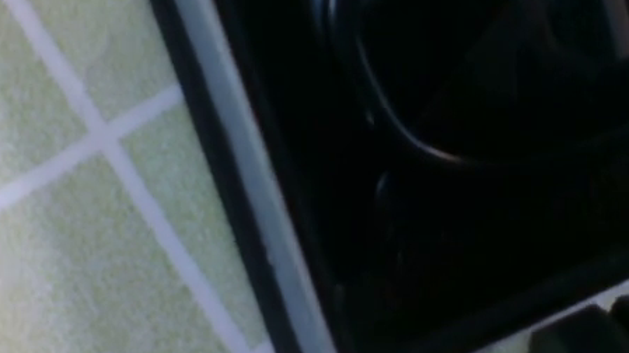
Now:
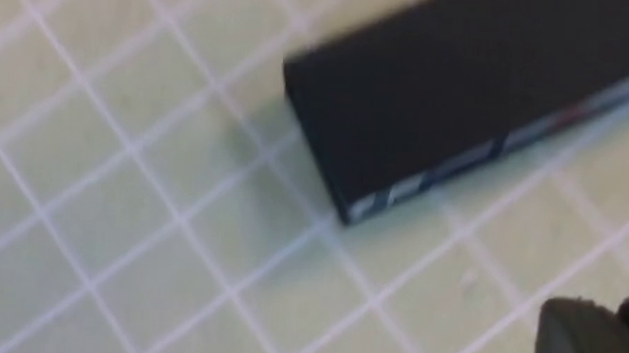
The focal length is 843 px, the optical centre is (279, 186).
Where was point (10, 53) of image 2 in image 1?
out of view
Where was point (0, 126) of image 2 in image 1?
out of view
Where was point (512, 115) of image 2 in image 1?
out of view
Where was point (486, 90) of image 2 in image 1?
out of view
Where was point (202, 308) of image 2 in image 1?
out of view
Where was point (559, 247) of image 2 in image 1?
out of view
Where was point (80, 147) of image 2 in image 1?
out of view
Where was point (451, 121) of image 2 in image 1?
out of view
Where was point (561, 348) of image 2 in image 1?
on the gripper
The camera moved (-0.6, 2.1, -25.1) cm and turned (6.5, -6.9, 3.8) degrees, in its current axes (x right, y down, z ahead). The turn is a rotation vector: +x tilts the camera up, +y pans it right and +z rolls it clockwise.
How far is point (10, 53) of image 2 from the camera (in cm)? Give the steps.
In image 1: out of view, so can't triangulate
Depth by eye ≈ 40.6 cm
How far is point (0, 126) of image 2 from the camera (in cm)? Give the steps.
In image 1: out of view, so can't triangulate
Depth by eye ≈ 39.8 cm
